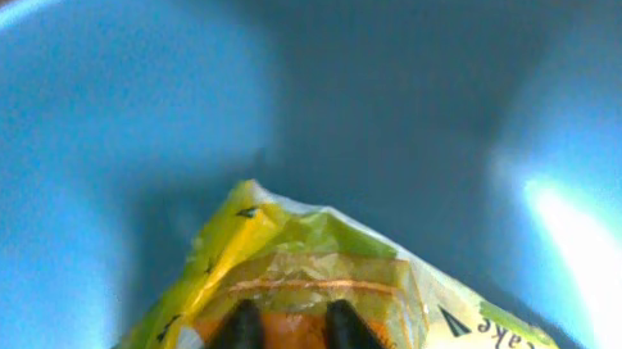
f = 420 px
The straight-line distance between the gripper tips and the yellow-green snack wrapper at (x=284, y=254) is 0.8in.
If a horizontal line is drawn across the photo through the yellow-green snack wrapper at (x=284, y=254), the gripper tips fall below it.
